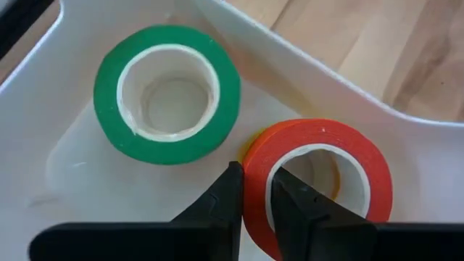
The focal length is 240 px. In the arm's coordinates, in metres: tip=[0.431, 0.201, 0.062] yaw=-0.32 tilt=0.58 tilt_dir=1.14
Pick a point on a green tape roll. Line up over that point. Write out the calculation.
Green tape roll: at (167, 94)
Spot straight below the gripper: (255, 173)
Error right in the image ≈ -0.050 m
Error up in the image ≈ 0.049 m
Image right, in the arm's axes = (cos(yaw), sin(yaw)) = (cos(-0.32), sin(-0.32)) = (0.949, -0.315)
Image up, in the arm's axes = (-sin(yaw), cos(yaw)) = (0.315, 0.949)
Move = error right · image right + error up · image up = -0.050 · (0.949, -0.315) + 0.049 · (0.315, 0.949) = (-0.032, 0.062) m
Goal = tip + move = (0.431, 0.201) + (-0.032, 0.062) = (0.399, 0.263) m
Length of the move = √((-0.032)² + 0.062²) = 0.070 m
Lined up already (within 0.02 m)? 0.070 ≥ 0.02, so no
